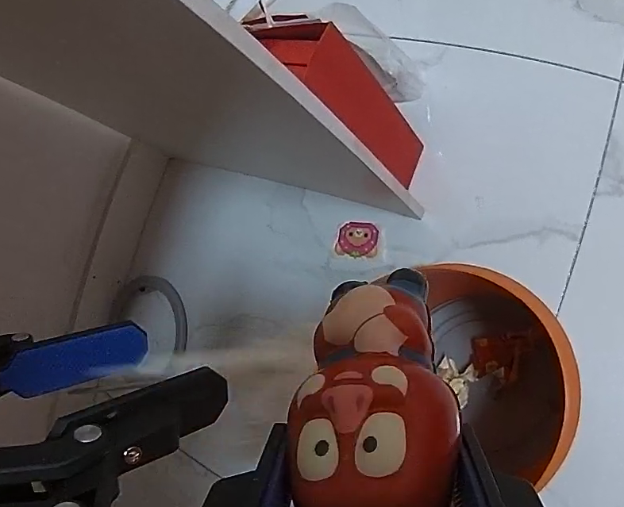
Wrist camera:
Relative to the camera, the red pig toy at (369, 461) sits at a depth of 8.8 cm.
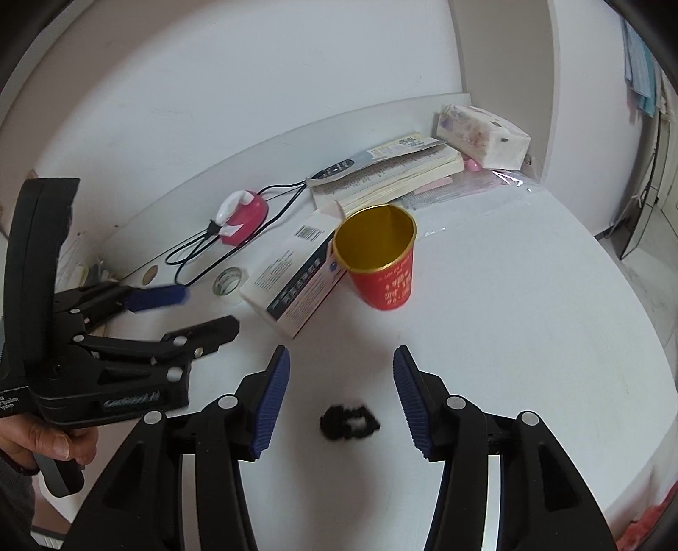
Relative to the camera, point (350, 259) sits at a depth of 22.2 cm.
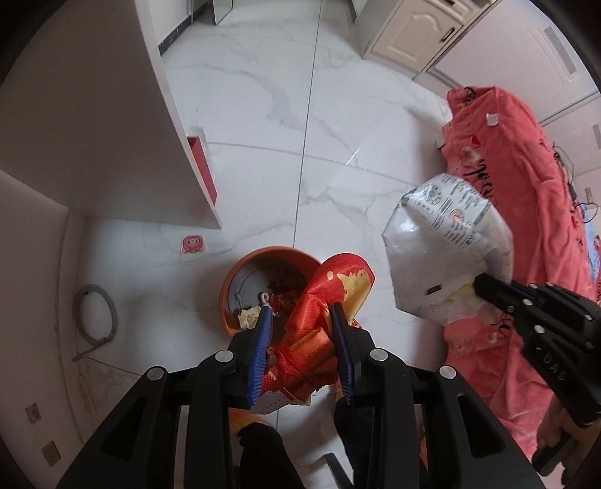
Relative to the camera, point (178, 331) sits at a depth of 58.8 cm.
